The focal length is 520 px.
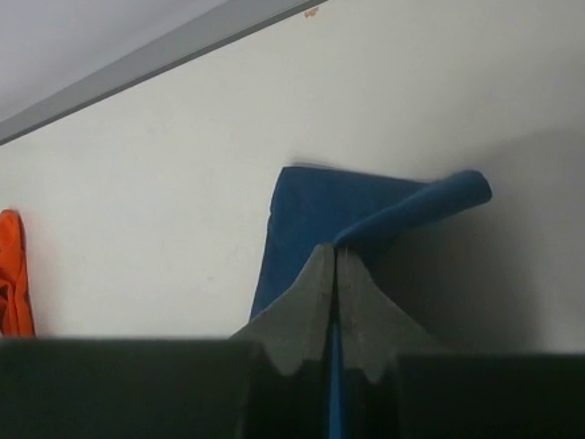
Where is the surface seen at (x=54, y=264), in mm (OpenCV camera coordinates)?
(-242, 46, 555)

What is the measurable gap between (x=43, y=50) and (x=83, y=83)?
0.080m

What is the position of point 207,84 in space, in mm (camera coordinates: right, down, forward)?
(-52, -83, 324)

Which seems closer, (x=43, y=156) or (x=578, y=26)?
(x=578, y=26)

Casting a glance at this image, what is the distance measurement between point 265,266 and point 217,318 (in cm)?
7.8

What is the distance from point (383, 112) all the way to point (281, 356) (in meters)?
0.172

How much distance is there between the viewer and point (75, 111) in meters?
0.505

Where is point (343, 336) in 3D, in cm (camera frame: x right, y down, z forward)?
(0.8, 1.9, 8.4)

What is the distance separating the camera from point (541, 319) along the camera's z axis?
186 mm

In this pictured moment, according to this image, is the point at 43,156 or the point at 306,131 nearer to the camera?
the point at 306,131

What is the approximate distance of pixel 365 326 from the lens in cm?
8.8

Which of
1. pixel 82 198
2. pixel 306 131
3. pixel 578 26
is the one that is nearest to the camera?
pixel 578 26

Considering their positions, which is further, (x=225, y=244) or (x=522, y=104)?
(x=225, y=244)

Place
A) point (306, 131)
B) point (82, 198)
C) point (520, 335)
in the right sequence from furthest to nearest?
point (82, 198) → point (306, 131) → point (520, 335)

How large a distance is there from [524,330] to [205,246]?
0.698 ft

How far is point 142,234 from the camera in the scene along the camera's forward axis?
16.07 inches

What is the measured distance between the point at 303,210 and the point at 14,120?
0.521 m

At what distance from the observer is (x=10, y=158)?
2.054 ft

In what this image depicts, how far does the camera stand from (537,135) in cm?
17.8

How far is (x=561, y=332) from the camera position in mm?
181

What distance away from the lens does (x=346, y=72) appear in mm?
241

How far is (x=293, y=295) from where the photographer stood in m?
0.105

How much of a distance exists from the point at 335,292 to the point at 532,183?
11.3 centimetres
